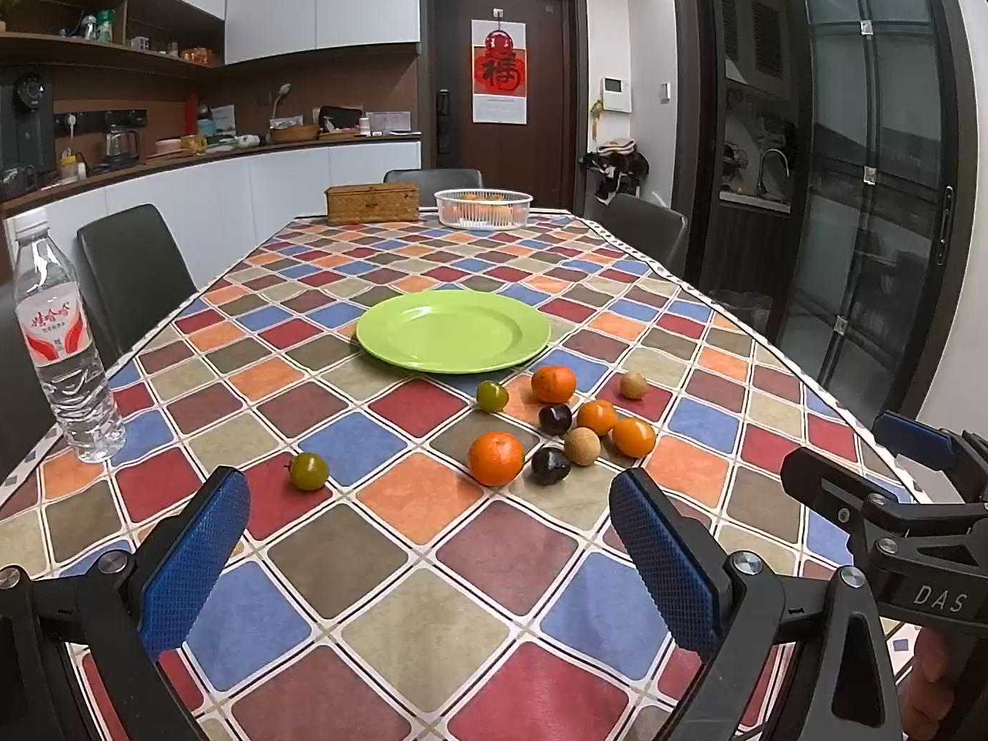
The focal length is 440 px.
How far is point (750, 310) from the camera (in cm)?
192.8
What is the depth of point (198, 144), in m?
1.940
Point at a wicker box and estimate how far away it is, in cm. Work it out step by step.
Position in the image: (357, 201)
Edges: (327, 205), (418, 200)
Apparent span = √((418 − 327)² + (205 − 200)²) = 91 px
Physical span ≈ 25.1 cm
Distance = focal length × physical span / apparent span = 440 × 25.1 / 91 = 121.4 cm
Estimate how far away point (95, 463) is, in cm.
29.8
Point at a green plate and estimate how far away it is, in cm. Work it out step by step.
Position in the image: (436, 329)
Edges: (356, 331), (549, 331)
Apparent span = 549 − 356 = 193 px
Physical span ≈ 21.8 cm
Distance = focal length × physical span / apparent span = 440 × 21.8 / 193 = 49.7 cm
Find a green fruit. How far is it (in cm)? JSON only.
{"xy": [305, 467], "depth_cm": 29.0}
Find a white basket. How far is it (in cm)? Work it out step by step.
Position in the image: (484, 210)
Edges: (437, 207), (529, 211)
Apparent span = √((529 − 437)² + (211 − 207)²) = 92 px
Physical span ≈ 23.3 cm
Distance = focal length × physical span / apparent span = 440 × 23.3 / 92 = 111.4 cm
